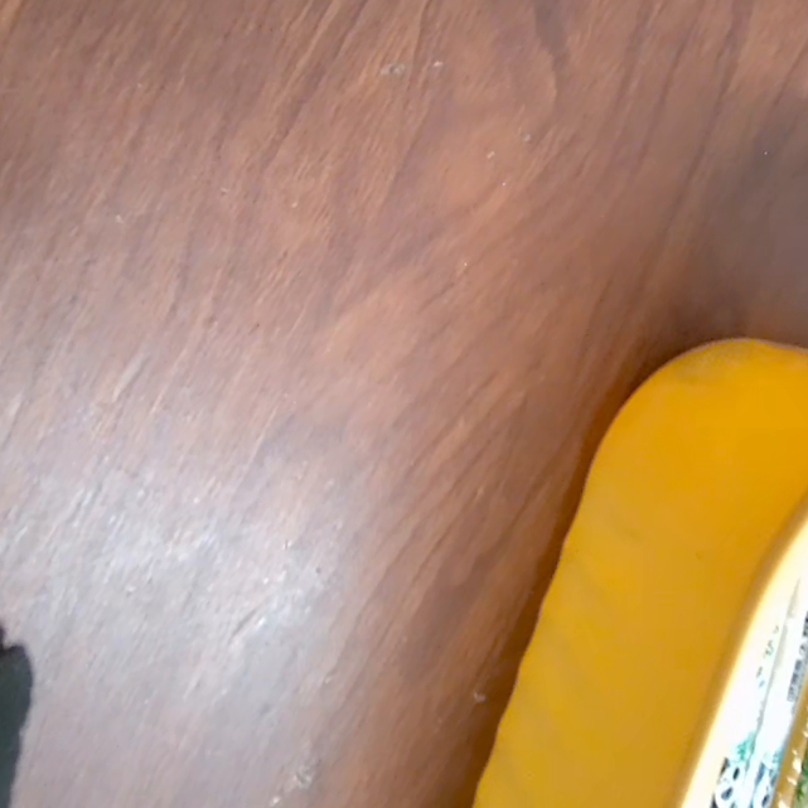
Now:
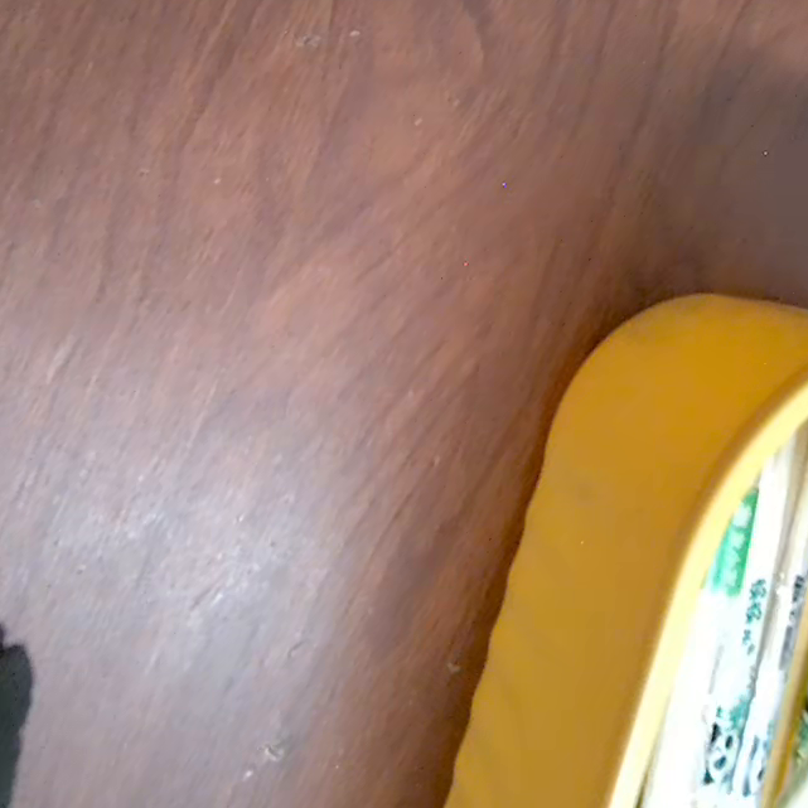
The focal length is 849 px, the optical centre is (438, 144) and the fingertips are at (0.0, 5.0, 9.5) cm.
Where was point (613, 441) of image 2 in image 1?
[660, 481]
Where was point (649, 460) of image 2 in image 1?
[705, 505]
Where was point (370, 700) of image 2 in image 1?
[397, 728]
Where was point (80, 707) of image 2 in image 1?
[117, 730]
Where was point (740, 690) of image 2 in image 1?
[750, 723]
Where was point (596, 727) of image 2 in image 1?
[644, 768]
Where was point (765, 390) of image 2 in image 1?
out of view
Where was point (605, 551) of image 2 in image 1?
[652, 589]
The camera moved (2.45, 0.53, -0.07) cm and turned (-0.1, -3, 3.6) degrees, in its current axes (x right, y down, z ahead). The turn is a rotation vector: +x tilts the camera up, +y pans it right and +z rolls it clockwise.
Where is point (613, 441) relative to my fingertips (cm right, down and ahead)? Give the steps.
Match in image 1: (660, 481)
Lens distortion: small
Corrected for the turn = (660, 481) rotated by (0.1, 3, -3.6) degrees = (729, 468)
Parallax in x = 729 - 613 = 116 px
Pixels from centre = 729 - 438 = 291 px
Depth = (focal length * move right - pixels from centre * move ahead) / parallax = (849 * 2.45 - 291 * (-0.07)) / 116 = (2080.05 - (-20.37)) / 116 = 2100.42 / 116 = 18.1 cm
Right of the camera ≈ 3.7 cm
Down from the camera ≈ 5.9 cm
Offset = (right, down, depth) - fingertips = (3.7, 5.9, 18.1) - (0.0, 5.0, 9.5) = (3.7, 0.9, 8.6) cm
Between the fingers? no
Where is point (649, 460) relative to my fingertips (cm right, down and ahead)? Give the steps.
Match in image 1: (705, 505)
Lens distortion: small
Corrected for the turn = (705, 505) rotated by (0.1, 3, -3.6) degrees = (777, 491)
Parallax in x = 777 - 649 = 128 px
Pixels from centre = 777 - 438 = 339 px
Depth = (focal length * move right - pixels from centre * move ahead) / parallax = (849 * 2.45 - 339 * (-0.07)) / 128 = (2080.05 - (-23.73)) / 128 = 2103.78 / 128 = 16.4 cm
Right of the camera ≈ 4.1 cm
Down from the camera ≈ 5.7 cm
Offset = (right, down, depth) - fingertips = (4.1, 5.7, 16.4) - (0.0, 5.0, 9.5) = (4.1, 0.7, 6.9) cm
Between the fingers? no
